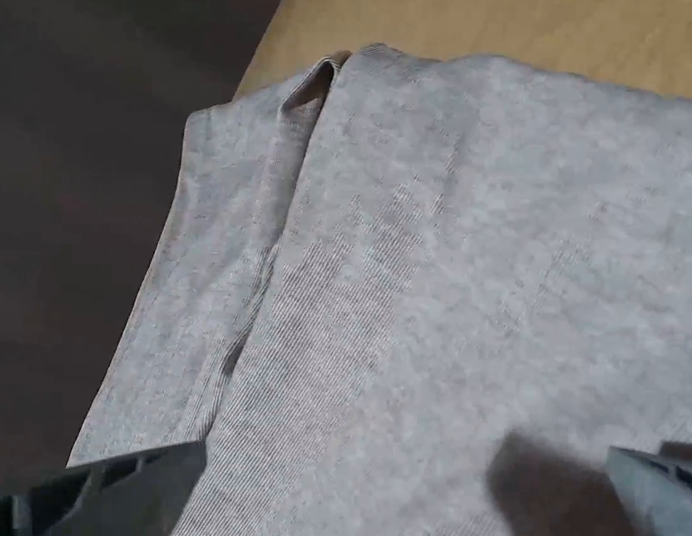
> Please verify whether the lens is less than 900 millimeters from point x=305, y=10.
Yes
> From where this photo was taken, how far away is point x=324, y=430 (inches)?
8.9 inches, roughly.
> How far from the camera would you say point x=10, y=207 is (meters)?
It's 0.942 meters away.
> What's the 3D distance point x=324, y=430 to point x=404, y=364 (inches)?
Around 1.7 inches.
